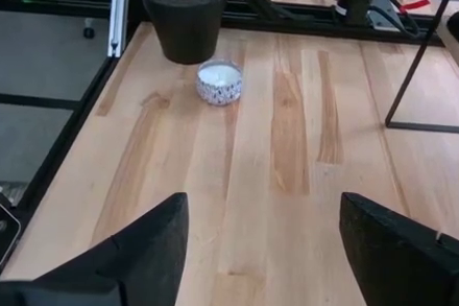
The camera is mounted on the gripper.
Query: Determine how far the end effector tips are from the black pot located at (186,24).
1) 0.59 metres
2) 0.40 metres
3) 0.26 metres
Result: 2) 0.40 metres
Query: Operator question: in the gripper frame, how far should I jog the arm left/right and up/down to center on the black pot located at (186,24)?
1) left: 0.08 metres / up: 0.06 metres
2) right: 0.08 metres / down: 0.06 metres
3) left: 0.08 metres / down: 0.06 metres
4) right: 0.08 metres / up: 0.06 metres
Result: 1) left: 0.08 metres / up: 0.06 metres
